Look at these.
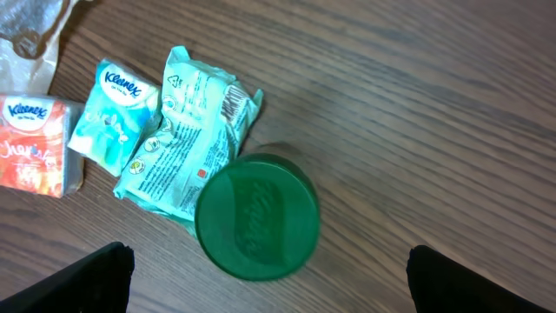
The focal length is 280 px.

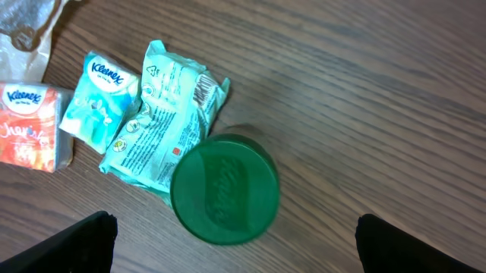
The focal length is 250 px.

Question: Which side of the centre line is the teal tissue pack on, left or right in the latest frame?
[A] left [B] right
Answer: A

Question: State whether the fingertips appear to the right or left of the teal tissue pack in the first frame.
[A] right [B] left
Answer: A

